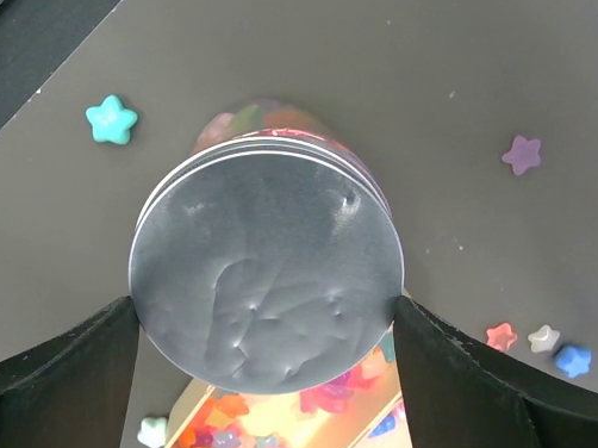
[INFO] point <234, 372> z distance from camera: 15.4cm
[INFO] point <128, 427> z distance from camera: 31.1cm
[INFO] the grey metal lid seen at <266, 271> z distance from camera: 14.1cm
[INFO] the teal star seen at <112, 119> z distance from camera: 23.0cm
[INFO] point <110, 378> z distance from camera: 11.5cm
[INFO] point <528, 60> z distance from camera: 25.5cm
